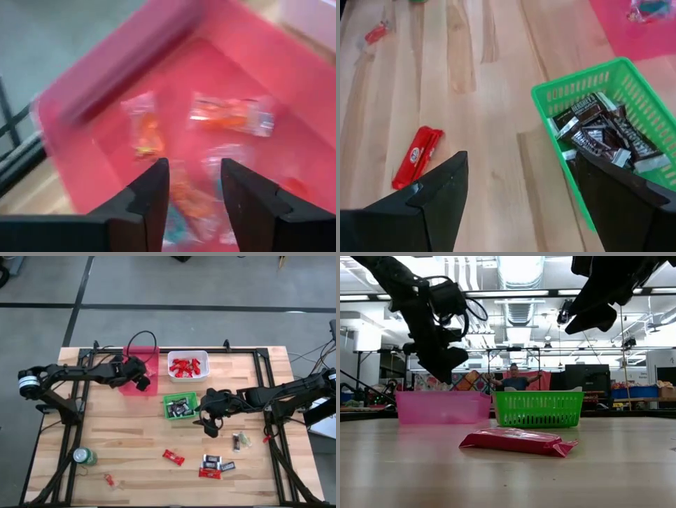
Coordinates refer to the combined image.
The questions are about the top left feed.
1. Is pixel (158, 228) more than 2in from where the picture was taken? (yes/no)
yes
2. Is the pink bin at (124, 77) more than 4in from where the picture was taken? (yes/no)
yes
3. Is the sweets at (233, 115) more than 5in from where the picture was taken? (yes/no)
yes
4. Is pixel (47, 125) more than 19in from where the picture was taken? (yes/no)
no
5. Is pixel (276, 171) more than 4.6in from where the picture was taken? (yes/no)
yes
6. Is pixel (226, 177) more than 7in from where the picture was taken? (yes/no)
no
